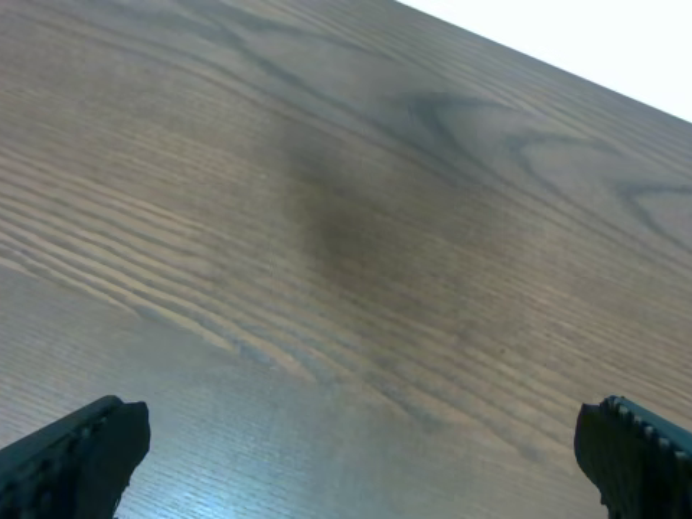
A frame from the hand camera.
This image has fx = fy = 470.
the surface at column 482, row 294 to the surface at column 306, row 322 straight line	14.2 cm.
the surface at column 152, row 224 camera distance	36.3 cm.
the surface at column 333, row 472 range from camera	32.8 cm.
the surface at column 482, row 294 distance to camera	37.3 cm.
